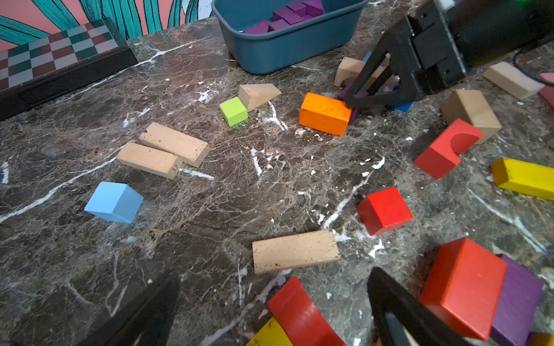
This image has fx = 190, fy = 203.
(1) is the gripper right of the plain wooden bar at x=306, y=249
[A] Yes [B] No
Solution: [B] No
(2) pointing line of jaws within 0.048 metres of the orange block at x=324, y=112
[A] No [B] Yes
Solution: [A] No
(3) Does the hand have to go higher or lower in its camera image to point at the red rectangular block at x=460, y=293?
[A] up [B] down
Solution: [B] down
(4) Which way should the end effector shift to line up with the red rectangular block at x=460, y=293, left or right?
[A] right [B] left
Solution: [A] right
(5) My fingers need to get to the red curved wooden block at x=439, y=160. Left or right, up or down, forward or back, by how much each?
[A] left: 0.17 metres, up: 0.00 metres and forward: 0.12 metres [B] right: 0.17 metres, up: 0.00 metres and forward: 0.12 metres
Solution: [B] right: 0.17 metres, up: 0.00 metres and forward: 0.12 metres
